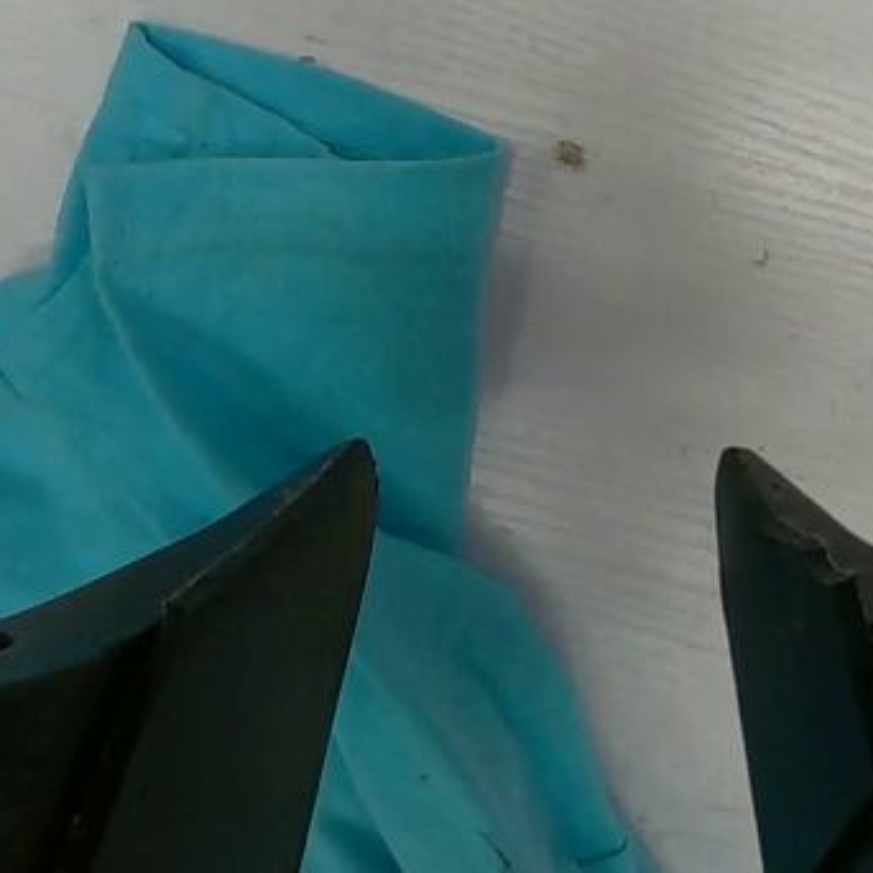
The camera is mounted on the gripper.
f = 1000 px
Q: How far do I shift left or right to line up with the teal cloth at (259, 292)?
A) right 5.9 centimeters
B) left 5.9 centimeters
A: B) left 5.9 centimeters
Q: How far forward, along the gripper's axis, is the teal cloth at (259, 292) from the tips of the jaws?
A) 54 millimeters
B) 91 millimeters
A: A) 54 millimeters
